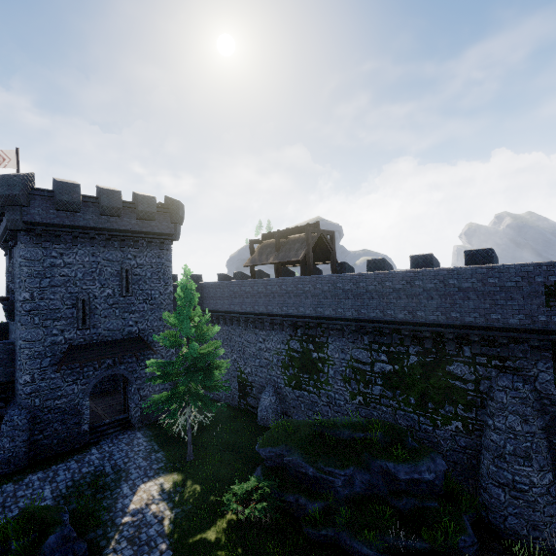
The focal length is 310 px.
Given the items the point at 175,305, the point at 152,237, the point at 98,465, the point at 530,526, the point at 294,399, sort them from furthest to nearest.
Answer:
the point at 175,305
the point at 152,237
the point at 294,399
the point at 98,465
the point at 530,526

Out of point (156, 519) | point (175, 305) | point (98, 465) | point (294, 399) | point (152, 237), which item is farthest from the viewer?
point (175, 305)

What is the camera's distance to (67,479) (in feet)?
53.3

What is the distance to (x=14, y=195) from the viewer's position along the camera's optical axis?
57.7ft

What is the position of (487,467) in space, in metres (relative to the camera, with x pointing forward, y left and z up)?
(12.93, -8.39, -7.58)

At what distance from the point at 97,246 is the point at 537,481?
25.9 meters

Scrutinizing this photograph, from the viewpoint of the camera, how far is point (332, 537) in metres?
11.8

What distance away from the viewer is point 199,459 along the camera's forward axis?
17785 mm

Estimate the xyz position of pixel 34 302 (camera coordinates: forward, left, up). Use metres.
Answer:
(18.75, 15.00, -1.52)

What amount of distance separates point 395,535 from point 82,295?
2109cm

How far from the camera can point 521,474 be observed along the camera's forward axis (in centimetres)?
1204

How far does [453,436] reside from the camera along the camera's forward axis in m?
14.9

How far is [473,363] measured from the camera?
46.8 ft

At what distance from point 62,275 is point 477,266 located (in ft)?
76.9

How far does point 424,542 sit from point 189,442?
11813mm

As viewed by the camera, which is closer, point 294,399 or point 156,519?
point 156,519

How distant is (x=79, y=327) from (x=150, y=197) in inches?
407

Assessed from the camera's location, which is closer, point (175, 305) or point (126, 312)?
point (126, 312)

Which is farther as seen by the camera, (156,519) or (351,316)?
(351,316)

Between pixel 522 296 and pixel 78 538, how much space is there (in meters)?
19.2

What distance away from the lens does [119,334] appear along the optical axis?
22176 millimetres

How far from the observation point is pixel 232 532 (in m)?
12.4

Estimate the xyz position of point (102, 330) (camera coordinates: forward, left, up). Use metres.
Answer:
(21.42, 12.24, -3.68)
